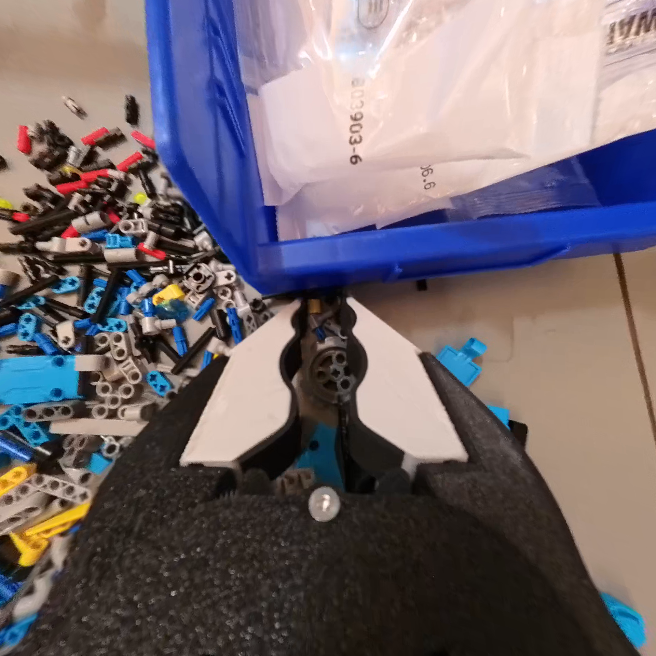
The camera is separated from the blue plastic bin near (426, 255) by 116 mm.
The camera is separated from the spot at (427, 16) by 90 mm.
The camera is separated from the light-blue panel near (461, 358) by 155 mm.
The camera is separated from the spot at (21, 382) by 142 mm.
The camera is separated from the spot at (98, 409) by 143 mm.
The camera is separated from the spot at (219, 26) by 100 mm.
